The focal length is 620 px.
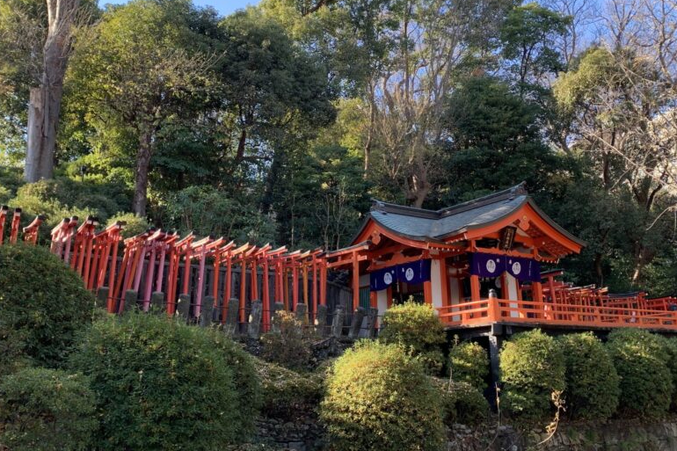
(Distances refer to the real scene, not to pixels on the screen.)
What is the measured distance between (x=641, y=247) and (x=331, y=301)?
15678 mm

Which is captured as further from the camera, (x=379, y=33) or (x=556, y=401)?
(x=379, y=33)

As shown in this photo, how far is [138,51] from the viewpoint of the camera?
2022 cm

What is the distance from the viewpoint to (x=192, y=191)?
19025 millimetres

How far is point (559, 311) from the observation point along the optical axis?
13.3 m

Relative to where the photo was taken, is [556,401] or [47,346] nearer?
[47,346]

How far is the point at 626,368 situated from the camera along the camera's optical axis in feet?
39.8

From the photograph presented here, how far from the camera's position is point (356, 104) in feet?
97.9

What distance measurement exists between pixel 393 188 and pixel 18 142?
15.3 meters

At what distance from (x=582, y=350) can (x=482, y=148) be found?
17042 mm

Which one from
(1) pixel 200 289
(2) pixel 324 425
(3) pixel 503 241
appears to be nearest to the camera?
(2) pixel 324 425

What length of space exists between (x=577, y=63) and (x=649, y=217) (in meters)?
8.58

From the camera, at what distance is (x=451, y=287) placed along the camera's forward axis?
54.4 feet

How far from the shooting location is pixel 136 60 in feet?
66.2

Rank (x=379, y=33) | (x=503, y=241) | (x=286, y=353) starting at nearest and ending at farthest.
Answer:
(x=286, y=353), (x=503, y=241), (x=379, y=33)

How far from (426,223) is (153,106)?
32.9ft

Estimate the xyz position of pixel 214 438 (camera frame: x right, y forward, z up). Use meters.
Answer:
(-1.25, 6.39, -2.15)

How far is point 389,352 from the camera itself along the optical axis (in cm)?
876

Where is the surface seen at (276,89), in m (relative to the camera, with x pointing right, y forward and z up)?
(-2.19, 22.06, 4.83)

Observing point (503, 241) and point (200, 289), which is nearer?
point (200, 289)

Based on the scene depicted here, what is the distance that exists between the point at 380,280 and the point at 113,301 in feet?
23.7

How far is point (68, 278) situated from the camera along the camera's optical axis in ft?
24.5

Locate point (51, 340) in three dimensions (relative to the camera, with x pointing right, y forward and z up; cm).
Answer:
(-322, 712, -129)
